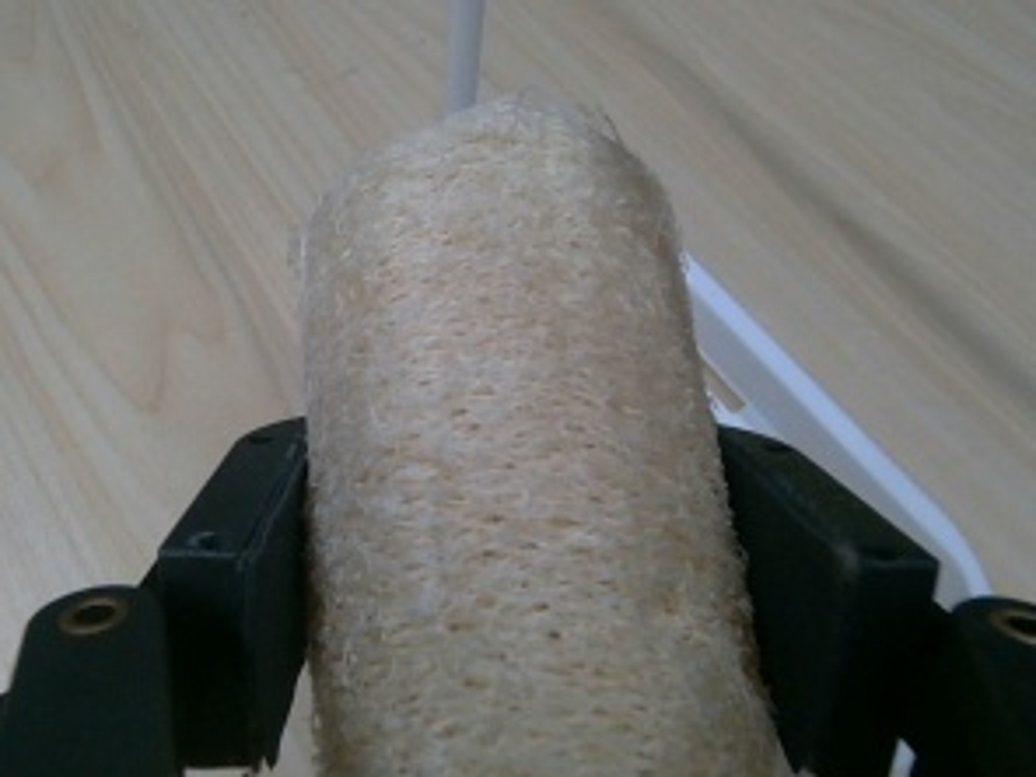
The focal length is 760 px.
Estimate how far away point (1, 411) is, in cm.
17.6
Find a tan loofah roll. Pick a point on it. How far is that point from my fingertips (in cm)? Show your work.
Where the fingertips would meet: at (493, 464), depth ≈ 11.2 cm
Tan loofah roll: at (540, 705), depth ≈ 6.4 cm
Forward = object depth - fingertip depth = 6.4 - 11.2 = -4.8 cm
Right of the fingertips ≈ 0.0 cm
Down from the fingertips ≈ 1.7 cm
Straight-line distance = sqrt(forward^2 + right^2 + down^2) = sqrt((-4.8)^2 + 0.0^2 + 1.7^2) = 5.1 cm
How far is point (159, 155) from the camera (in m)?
0.214
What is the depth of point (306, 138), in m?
0.219
